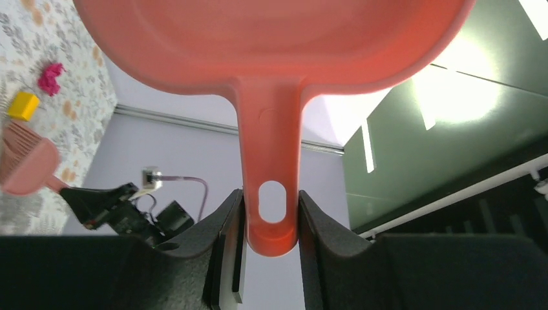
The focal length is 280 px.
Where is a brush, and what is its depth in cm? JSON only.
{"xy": [29, 161], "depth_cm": 50.4}
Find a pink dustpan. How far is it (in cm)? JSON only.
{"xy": [265, 53], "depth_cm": 11.5}
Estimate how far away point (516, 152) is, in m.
2.23
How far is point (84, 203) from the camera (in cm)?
51.2
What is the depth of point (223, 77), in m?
0.11
